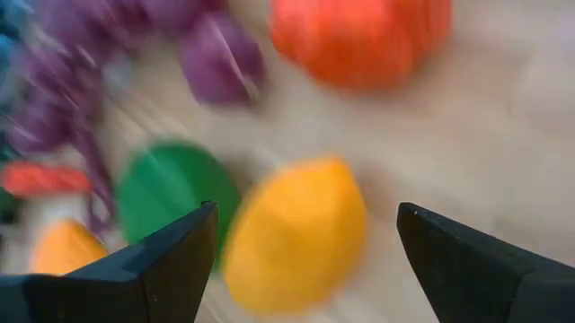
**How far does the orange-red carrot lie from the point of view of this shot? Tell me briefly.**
Looking through the camera, the orange-red carrot is about 31.2 cm away.

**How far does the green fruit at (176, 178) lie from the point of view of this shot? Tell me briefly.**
Looking through the camera, the green fruit at (176, 178) is about 14.6 cm away.

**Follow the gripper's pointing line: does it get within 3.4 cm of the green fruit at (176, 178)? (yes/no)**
no

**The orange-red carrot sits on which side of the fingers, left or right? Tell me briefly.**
To line up with the orange-red carrot, the gripper must shift left.

